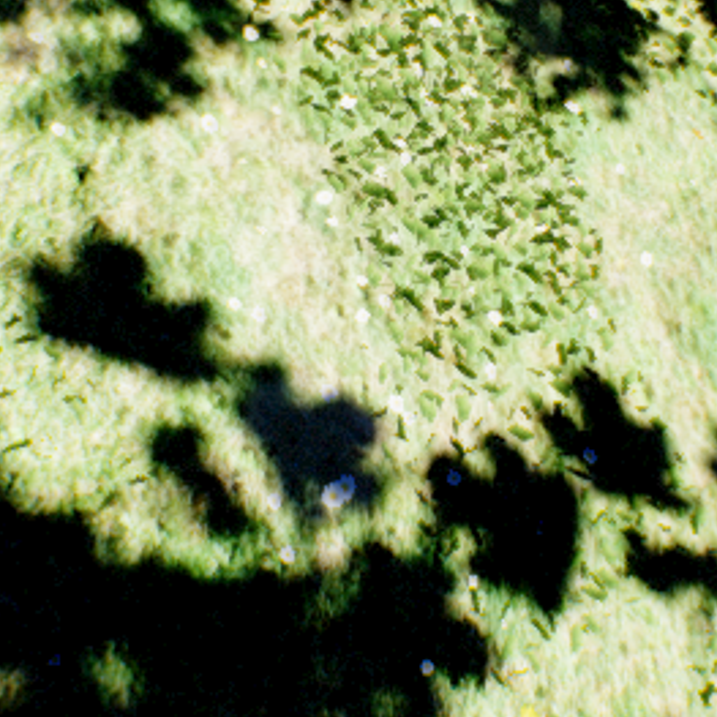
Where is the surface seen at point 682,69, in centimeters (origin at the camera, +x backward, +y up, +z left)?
(-579, 204, -231)

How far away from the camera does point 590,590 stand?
13.3 feet

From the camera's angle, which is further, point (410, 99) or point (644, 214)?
point (644, 214)

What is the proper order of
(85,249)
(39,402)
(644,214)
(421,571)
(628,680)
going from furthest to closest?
1. (644,214)
2. (628,680)
3. (421,571)
4. (85,249)
5. (39,402)

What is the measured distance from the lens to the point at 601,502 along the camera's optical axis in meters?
4.29

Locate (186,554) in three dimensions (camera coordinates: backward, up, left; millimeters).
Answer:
(-3362, -675, 603)

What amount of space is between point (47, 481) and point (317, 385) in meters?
1.11

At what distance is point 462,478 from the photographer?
3979mm

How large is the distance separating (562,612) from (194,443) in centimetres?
176

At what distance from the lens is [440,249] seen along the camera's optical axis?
4317 millimetres

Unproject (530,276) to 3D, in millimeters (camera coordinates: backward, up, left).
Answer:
(-4516, 442, -910)

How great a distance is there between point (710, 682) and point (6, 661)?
3009 millimetres

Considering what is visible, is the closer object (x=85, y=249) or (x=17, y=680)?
(x=17, y=680)

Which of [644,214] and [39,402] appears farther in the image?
[644,214]

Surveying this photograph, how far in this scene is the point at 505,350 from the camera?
4310 mm

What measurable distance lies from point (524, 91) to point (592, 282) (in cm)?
121

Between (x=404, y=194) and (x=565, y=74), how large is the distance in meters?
1.68

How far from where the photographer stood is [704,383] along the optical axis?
4.88 m

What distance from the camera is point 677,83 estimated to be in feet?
18.8

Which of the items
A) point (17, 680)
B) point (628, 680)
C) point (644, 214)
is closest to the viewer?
point (17, 680)

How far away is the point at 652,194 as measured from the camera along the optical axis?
5217mm

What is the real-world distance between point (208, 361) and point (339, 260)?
2.65ft

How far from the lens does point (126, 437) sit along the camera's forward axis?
3.38 meters
